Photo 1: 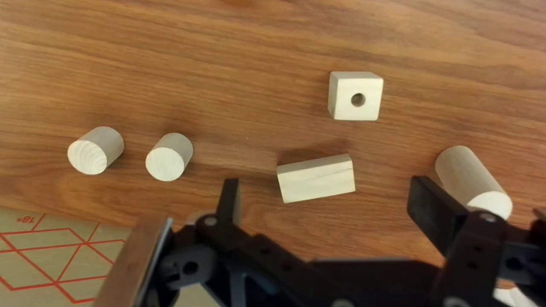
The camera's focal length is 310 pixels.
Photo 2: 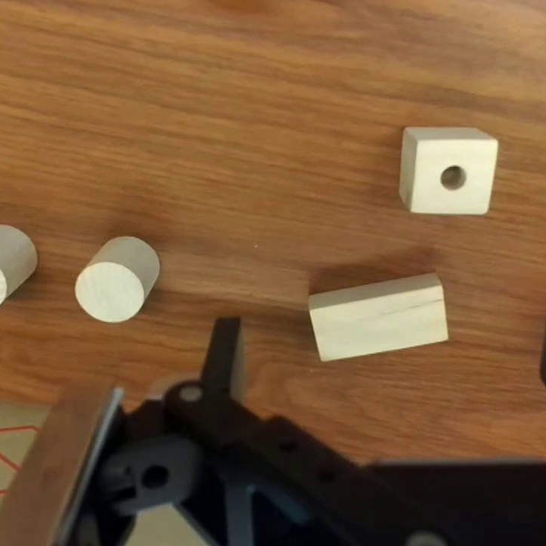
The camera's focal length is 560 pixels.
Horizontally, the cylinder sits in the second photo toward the left.
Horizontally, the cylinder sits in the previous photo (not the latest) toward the left.
